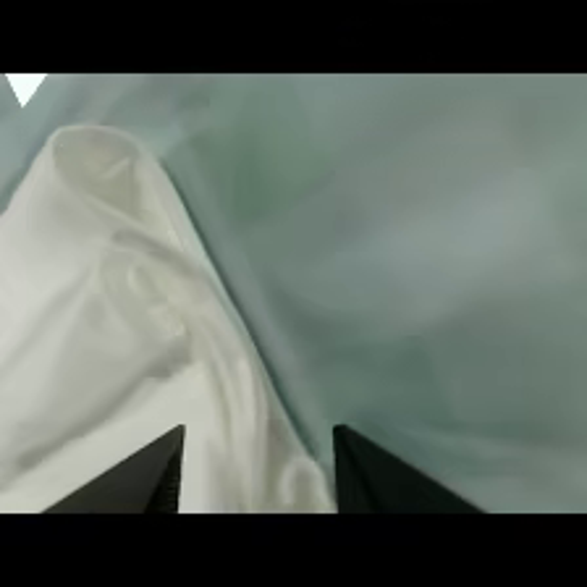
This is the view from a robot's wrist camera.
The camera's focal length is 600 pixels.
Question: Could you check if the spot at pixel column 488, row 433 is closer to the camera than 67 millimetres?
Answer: no

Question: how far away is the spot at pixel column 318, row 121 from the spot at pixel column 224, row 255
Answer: roughly 53 millimetres

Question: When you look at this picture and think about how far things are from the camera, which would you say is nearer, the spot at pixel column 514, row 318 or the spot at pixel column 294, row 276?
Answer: the spot at pixel column 514, row 318

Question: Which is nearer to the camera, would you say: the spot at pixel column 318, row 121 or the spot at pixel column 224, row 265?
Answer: the spot at pixel column 318, row 121

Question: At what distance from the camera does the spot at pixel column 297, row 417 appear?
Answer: roughly 190 millimetres

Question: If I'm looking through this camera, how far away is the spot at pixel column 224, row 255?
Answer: roughly 185 millimetres

